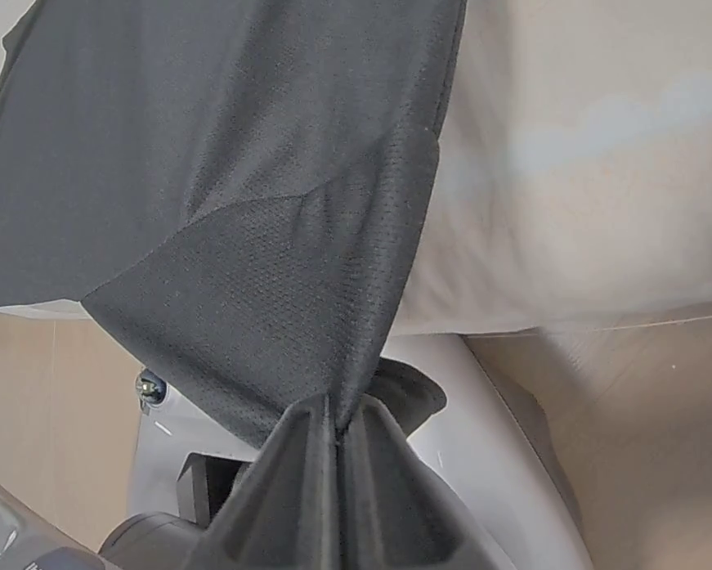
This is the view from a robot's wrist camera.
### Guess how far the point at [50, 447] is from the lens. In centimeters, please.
112.8 centimeters

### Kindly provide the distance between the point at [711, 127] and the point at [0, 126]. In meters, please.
0.628 meters

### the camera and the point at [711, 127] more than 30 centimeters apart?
no

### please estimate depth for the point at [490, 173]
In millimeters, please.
143 millimeters

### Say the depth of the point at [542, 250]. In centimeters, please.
14.2 centimeters

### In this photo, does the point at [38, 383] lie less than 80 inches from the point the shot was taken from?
yes

